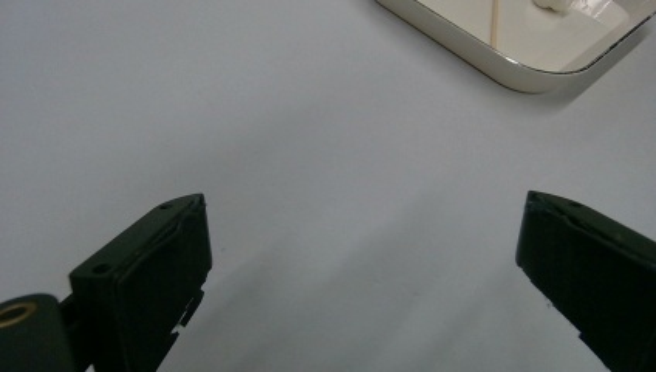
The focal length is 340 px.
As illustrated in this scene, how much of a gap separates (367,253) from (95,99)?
148mm

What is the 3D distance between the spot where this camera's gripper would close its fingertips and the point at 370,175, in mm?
35

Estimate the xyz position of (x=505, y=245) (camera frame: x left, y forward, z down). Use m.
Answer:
(-0.069, 0.131, 0.023)

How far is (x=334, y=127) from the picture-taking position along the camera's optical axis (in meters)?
0.160

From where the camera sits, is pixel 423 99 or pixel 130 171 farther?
pixel 423 99

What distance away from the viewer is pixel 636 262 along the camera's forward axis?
61mm

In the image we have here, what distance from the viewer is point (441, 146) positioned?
15.7cm

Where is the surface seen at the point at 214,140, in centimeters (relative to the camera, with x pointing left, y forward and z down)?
(5.2, 15.2, -2.1)

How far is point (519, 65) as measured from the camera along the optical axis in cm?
16.3

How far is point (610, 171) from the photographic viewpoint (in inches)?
6.05

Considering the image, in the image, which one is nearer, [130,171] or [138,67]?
[130,171]

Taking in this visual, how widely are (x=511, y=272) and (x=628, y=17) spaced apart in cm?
21.2

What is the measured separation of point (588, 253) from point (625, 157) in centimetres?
12.8

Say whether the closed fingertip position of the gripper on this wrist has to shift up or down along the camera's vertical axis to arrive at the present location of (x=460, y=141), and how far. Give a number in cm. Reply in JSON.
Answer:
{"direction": "up", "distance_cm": 2.8}

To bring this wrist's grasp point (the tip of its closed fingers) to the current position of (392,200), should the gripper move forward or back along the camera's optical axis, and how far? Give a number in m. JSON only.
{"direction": "forward", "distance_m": 0.026}

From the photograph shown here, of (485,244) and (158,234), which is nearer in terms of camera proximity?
(158,234)

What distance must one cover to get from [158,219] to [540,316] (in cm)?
12.7

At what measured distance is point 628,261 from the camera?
0.062 meters

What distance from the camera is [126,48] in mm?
182

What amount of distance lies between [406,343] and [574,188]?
0.343 feet

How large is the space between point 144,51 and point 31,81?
5.4 centimetres

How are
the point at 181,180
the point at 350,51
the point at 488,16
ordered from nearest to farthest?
the point at 181,180 → the point at 350,51 → the point at 488,16

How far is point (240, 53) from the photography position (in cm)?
18.5

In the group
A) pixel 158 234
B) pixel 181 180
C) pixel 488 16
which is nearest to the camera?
pixel 158 234

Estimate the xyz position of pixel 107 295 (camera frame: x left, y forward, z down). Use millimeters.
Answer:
(37, 56, 18)

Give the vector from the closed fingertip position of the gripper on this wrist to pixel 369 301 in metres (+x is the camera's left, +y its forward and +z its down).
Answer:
(-0.005, 0.004, 0.033)

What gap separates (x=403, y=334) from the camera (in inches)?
4.41
